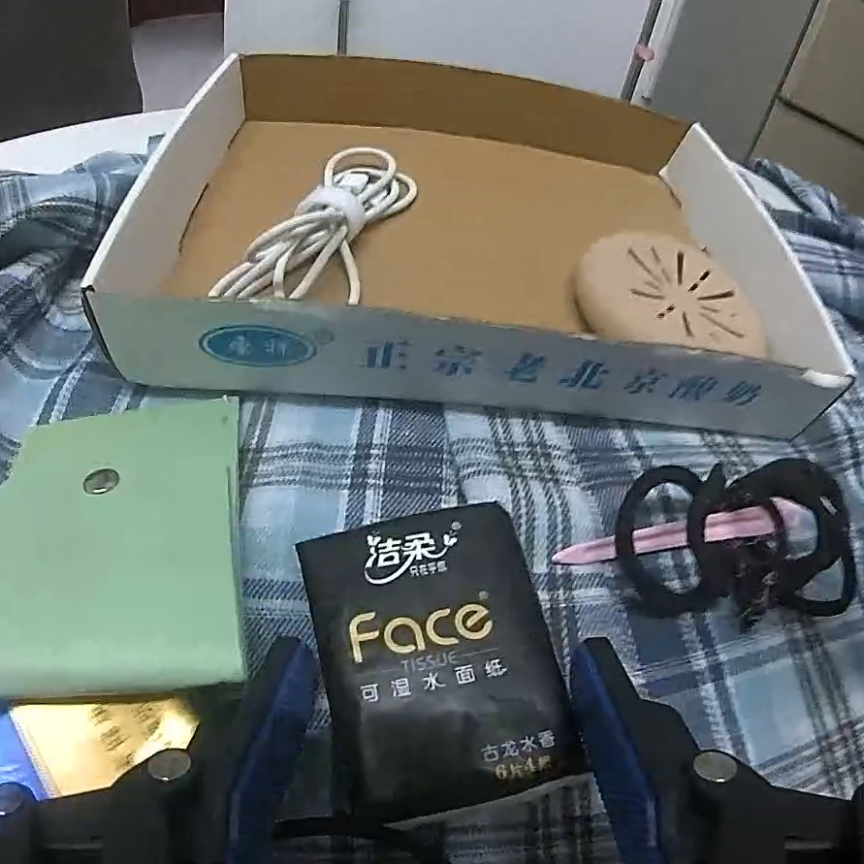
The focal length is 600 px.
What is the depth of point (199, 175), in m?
0.20
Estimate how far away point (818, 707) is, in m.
0.14
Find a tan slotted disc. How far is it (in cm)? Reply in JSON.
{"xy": [672, 299], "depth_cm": 20.5}
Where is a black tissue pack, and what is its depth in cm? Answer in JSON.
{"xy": [439, 653], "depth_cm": 11.4}
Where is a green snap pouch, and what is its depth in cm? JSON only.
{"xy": [105, 560], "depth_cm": 11.3}
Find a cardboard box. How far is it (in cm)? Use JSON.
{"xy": [464, 371], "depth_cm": 16.3}
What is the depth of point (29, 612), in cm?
9.9
